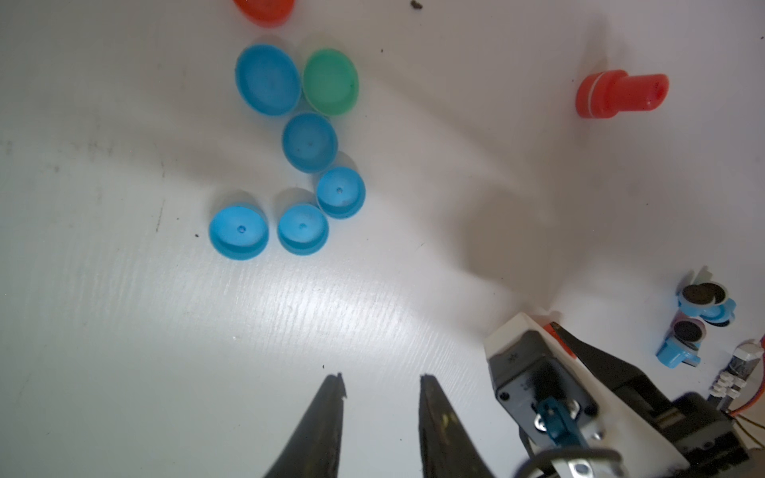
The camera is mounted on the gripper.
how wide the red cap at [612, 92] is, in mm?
24 millimeters
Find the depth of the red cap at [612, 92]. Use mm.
162 millimeters
